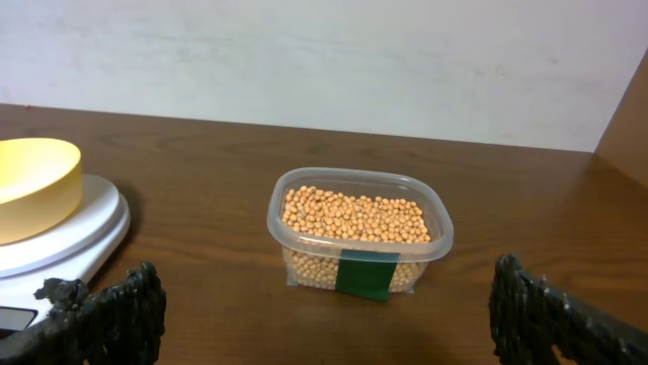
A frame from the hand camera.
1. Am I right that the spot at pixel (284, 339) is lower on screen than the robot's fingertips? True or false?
True.
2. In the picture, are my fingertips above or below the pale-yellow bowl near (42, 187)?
In the picture, the fingertips are below the pale-yellow bowl near (42, 187).
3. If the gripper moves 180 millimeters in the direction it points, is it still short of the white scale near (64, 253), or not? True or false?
False
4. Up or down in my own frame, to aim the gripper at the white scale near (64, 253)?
Shift down.
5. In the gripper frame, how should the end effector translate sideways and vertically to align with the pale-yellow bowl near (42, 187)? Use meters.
You'd move 0.215 meters left and 0.037 meters down.
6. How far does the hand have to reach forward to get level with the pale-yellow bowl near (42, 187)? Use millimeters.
About 152 millimeters along the axis.
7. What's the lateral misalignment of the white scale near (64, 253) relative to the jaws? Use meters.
0.210 meters left, more or less.
